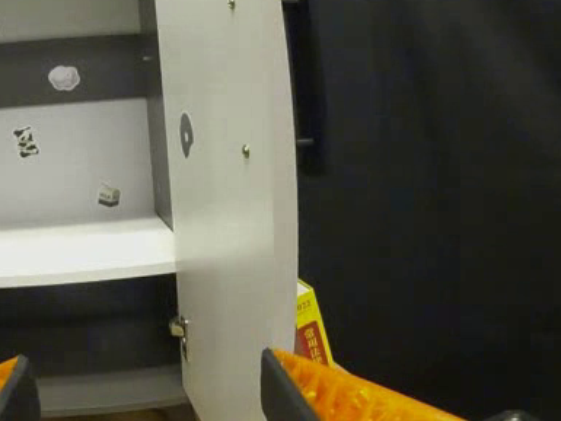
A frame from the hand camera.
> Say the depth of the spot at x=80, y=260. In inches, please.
19.7 inches
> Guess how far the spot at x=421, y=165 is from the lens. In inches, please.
43.0 inches
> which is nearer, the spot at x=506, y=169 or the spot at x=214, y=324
the spot at x=214, y=324
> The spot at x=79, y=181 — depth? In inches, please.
28.3 inches
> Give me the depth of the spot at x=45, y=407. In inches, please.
19.5 inches
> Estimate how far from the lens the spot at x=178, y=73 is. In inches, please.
15.0 inches
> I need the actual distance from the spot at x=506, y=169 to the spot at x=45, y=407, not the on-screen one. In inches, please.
38.1 inches
